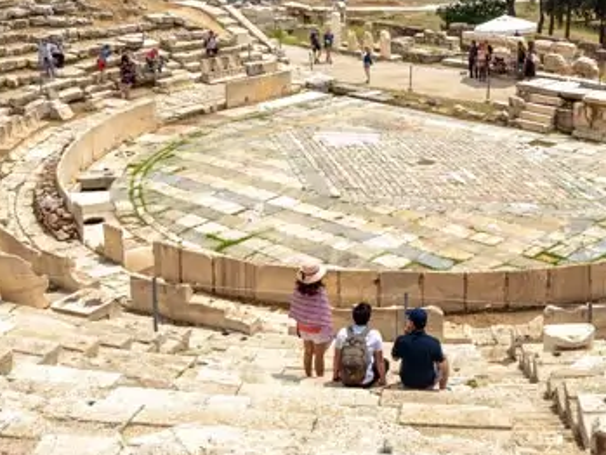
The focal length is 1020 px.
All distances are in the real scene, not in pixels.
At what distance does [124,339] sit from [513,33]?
895 inches

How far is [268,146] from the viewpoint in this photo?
24.2 m

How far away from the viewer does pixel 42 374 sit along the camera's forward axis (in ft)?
33.1

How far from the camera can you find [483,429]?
8369mm

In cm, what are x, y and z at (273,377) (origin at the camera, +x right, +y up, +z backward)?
(-25, -152, -1098)

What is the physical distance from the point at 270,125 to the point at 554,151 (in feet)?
23.9

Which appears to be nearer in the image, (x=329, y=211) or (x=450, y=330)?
(x=450, y=330)

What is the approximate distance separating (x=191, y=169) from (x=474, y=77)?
12388 millimetres

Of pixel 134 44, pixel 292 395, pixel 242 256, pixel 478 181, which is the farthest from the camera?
pixel 134 44

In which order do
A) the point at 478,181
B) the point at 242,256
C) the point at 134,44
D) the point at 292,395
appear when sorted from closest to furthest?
1. the point at 292,395
2. the point at 242,256
3. the point at 478,181
4. the point at 134,44

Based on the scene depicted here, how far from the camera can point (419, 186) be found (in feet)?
68.7

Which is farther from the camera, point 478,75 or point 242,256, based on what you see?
point 478,75

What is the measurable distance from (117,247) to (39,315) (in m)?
3.57

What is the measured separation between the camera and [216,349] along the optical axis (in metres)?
12.9

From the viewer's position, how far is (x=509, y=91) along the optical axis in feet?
99.1

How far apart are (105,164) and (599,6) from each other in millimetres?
26611

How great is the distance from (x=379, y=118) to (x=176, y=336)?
14.7 meters

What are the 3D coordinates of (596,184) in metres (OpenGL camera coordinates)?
(6.20, 0.88, -21.00)

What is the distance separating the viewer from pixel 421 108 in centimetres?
2804

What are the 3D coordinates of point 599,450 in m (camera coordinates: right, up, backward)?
(2.05, -1.52, -7.03)

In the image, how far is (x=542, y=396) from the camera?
9893 millimetres

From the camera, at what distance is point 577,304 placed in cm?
1511
